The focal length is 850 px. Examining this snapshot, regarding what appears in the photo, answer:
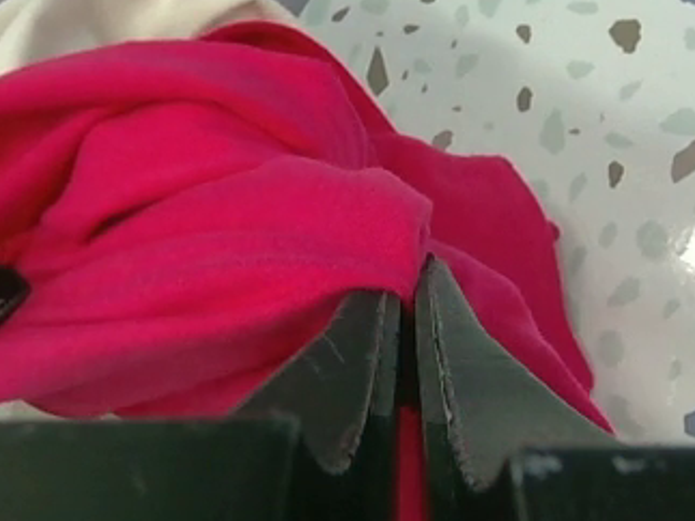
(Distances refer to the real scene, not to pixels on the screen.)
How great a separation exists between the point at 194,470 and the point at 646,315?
345mm

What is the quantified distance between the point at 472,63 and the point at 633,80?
92 millimetres

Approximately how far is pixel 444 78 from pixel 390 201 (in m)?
0.315

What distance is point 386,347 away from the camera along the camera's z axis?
4.09 inches

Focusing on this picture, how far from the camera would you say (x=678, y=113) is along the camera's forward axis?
0.364 meters

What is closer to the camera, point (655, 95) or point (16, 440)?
point (16, 440)

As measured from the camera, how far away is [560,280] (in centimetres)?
37.8

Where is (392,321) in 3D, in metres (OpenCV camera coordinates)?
(0.006, 0.008, 0.115)

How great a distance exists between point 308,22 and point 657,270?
0.280m

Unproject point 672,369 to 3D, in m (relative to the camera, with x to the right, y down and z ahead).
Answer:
(0.133, 0.044, 0.341)

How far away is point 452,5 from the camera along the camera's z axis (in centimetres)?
45.8

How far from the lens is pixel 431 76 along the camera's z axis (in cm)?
45.5

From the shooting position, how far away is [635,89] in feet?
1.245

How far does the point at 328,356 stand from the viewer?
0.101 metres

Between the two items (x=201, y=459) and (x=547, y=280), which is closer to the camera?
(x=201, y=459)

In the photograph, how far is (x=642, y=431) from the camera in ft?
1.124

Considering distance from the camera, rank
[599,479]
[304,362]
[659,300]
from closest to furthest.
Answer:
[599,479] → [304,362] → [659,300]

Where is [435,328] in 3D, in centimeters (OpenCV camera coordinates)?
(1.1, 0.8, 10.9)

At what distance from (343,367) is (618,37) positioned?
0.343 metres

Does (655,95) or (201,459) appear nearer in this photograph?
(201,459)

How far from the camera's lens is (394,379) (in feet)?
0.333

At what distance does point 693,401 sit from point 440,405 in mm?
282

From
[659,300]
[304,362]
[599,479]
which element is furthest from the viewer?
[659,300]
